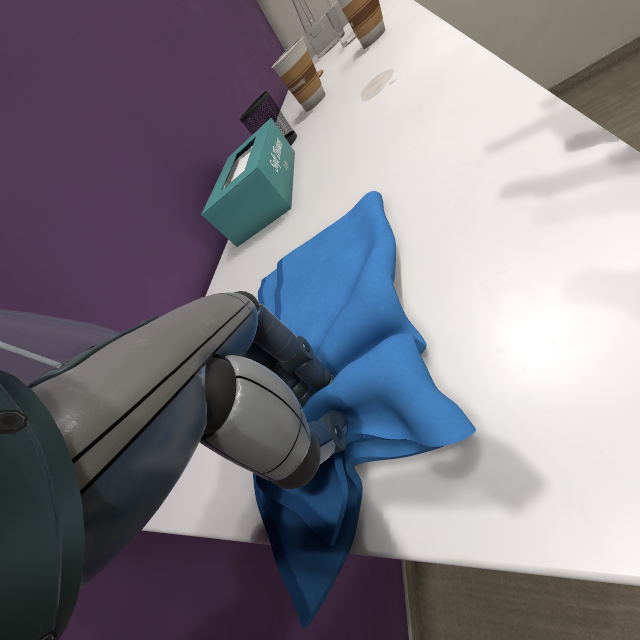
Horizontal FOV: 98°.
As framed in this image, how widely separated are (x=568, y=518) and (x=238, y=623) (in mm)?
419

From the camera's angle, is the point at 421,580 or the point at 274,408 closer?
the point at 274,408

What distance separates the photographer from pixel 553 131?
0.664 ft

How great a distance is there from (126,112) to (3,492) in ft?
1.920

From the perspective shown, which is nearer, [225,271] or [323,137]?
[225,271]

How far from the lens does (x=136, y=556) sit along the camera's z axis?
27.5 centimetres

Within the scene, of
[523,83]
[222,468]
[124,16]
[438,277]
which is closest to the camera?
[438,277]

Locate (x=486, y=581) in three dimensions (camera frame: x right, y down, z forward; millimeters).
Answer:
(391, 614, 649)

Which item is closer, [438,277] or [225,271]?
[438,277]

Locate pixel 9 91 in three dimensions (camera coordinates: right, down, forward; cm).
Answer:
(-34.6, -25.5, 30.8)

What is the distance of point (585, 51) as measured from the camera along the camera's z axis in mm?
1203

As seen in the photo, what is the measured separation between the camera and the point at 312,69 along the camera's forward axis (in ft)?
2.067

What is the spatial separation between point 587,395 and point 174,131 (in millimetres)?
659

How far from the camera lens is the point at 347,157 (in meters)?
0.396

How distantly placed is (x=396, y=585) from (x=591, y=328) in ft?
2.644

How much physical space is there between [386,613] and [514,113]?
865 mm

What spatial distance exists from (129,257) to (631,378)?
0.464m

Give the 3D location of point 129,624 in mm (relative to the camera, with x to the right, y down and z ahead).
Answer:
(-176, 281, 255)

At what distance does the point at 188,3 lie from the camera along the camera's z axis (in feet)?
2.243

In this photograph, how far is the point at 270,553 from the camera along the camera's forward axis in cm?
39.9

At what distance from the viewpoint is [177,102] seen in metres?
0.535

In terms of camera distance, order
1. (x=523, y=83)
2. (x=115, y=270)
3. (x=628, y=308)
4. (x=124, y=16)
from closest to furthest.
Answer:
(x=628, y=308)
(x=523, y=83)
(x=115, y=270)
(x=124, y=16)

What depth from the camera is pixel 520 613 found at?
1.956 feet
